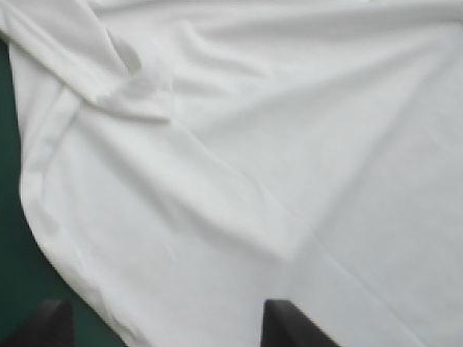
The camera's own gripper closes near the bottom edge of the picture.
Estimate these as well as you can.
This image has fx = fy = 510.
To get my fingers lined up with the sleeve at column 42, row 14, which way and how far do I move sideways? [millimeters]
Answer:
98 to the left
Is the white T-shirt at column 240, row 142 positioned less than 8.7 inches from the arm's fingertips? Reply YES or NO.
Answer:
NO
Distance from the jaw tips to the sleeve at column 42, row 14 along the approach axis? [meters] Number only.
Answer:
0.343
